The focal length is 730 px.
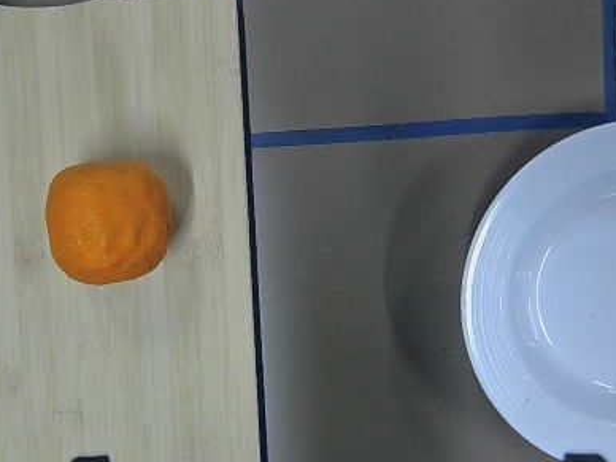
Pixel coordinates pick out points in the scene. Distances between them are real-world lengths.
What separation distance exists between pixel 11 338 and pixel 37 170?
11.2cm

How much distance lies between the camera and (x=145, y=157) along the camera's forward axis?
0.470m

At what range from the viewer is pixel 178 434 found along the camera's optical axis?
0.490 meters

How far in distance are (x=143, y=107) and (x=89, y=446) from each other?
22.8 cm

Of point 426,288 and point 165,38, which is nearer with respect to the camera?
point 165,38

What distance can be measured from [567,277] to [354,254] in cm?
14.0

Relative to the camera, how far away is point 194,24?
46.2 cm

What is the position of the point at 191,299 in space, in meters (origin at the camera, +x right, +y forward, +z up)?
(-0.077, 0.481, -0.045)

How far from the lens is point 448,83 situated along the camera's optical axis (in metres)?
0.478

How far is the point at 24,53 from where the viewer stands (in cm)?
45.9

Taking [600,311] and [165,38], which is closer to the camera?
[165,38]

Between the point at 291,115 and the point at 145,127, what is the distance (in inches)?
3.73

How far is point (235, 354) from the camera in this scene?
48.7 centimetres

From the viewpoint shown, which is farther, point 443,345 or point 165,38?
point 443,345

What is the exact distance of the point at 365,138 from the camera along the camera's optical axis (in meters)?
0.480

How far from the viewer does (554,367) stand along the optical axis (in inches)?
19.38

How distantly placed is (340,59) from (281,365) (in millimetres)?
206

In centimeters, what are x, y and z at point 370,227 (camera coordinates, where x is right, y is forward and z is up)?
(4.1, 48.7, 0.2)

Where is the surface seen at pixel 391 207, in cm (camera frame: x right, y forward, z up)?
(5.5, 48.7, 1.6)

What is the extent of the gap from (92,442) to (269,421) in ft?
0.386

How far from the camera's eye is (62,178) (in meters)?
0.418
